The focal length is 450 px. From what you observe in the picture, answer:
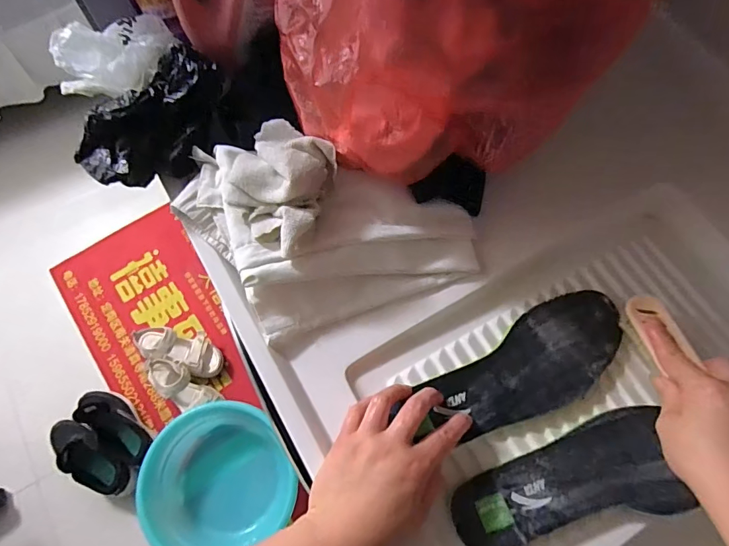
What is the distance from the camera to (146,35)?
469 mm

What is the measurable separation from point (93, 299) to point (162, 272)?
218mm

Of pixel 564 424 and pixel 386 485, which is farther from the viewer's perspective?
pixel 564 424

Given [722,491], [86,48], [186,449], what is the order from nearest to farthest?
[722,491]
[86,48]
[186,449]

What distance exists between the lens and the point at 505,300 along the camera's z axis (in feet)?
1.58

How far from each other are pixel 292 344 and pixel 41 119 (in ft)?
6.20

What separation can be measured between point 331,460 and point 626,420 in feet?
0.91

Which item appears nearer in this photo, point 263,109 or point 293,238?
point 293,238

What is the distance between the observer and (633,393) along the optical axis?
1.442 ft

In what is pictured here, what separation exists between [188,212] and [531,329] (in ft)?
1.18

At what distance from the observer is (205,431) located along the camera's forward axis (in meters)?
1.17

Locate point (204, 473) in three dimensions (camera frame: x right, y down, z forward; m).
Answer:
(-0.424, 0.533, 1.181)

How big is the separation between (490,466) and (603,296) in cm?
21.0

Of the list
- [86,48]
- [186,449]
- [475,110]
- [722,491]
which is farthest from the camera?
[186,449]

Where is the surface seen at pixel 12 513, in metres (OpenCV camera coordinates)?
(-0.901, 0.616, 1.125)

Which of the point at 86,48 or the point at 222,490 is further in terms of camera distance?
the point at 222,490

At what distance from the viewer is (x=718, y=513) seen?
312 millimetres

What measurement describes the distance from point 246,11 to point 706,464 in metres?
0.56

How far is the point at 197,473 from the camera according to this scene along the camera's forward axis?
3.834 feet

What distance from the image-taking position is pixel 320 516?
1.114 ft

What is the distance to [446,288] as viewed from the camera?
0.45m

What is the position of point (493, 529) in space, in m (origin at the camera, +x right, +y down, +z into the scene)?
(0.107, 0.215, 0.379)

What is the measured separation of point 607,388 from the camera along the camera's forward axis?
0.44 metres
